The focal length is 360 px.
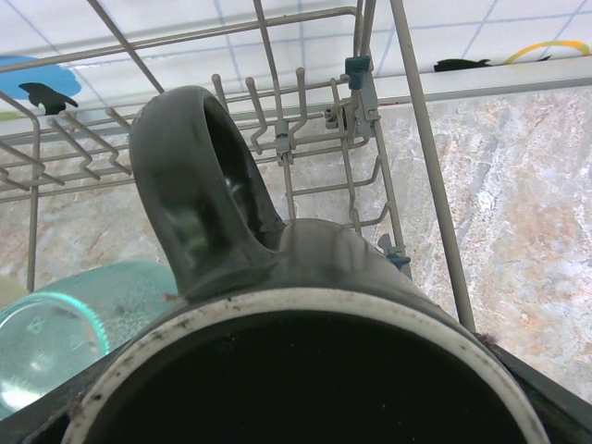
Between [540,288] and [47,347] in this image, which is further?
[540,288]

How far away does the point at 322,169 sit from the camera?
30.2cm

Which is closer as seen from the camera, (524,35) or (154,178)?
(154,178)

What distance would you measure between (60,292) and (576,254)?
33.3 centimetres

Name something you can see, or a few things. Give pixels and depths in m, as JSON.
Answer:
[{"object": "black mug", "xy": [214, 204], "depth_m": 0.063}]

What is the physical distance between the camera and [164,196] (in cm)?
6.3

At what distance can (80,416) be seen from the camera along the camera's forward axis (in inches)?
2.37

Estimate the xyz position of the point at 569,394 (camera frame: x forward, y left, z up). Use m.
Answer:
(0.063, -0.047, -0.030)

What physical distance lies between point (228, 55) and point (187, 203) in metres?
0.273

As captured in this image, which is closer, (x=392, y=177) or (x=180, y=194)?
(x=180, y=194)

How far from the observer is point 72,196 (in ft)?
1.038

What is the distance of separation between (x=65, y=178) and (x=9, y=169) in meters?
0.059

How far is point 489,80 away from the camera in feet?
1.062

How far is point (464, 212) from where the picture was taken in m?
0.286

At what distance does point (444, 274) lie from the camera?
276 mm

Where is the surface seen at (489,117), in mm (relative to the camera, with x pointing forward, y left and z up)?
(303, -161, 88)

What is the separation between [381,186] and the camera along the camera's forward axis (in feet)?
0.972

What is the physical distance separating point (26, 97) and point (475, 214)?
0.415 metres
